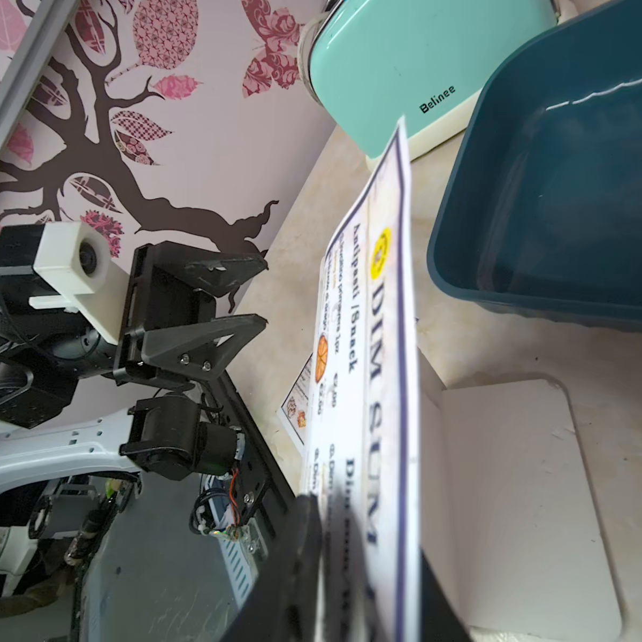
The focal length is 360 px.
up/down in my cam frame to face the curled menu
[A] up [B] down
[A]
